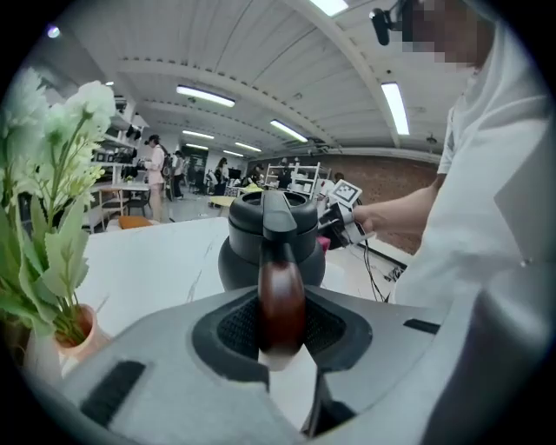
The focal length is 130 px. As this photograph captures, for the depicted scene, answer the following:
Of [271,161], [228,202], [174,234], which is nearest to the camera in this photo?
[174,234]

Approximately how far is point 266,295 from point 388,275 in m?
2.92

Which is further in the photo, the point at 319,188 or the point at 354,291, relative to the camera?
the point at 319,188

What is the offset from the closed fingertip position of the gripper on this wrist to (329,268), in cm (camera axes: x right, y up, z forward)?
(17.8, -12.2, 32.9)

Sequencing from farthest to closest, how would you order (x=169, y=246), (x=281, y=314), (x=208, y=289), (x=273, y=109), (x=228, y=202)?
(x=273, y=109) → (x=228, y=202) → (x=169, y=246) → (x=208, y=289) → (x=281, y=314)

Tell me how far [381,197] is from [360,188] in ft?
2.21

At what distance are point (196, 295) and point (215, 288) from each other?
0.04m

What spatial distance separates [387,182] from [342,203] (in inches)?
143.81

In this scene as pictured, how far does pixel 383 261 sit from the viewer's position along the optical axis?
8.107 feet

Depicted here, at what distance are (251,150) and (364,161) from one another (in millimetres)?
4392

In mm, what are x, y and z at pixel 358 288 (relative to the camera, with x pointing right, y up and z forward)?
(1122, -961, 1543)

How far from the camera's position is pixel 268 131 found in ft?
13.66

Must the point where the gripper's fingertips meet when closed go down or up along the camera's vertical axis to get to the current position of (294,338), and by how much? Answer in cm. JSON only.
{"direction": "down", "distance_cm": 2.5}

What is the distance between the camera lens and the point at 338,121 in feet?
8.31

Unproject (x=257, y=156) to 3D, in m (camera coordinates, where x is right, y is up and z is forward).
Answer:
(-0.905, 2.849, 5.408)

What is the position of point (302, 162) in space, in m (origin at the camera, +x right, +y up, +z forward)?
(0.994, 2.322, 4.988)

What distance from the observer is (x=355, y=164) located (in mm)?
3362

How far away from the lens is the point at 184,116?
316.4 centimetres

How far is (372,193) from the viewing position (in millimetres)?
3003

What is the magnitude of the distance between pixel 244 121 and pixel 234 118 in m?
0.35

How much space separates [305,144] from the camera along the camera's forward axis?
425.9 centimetres

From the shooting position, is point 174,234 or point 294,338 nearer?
point 294,338

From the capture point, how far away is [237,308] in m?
0.07

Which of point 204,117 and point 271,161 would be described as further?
point 271,161

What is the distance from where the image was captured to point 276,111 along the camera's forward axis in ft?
8.07

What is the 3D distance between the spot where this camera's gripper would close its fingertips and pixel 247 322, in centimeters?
4.9

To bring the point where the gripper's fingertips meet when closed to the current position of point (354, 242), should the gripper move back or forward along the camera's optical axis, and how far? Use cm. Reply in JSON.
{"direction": "forward", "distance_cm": 17.0}
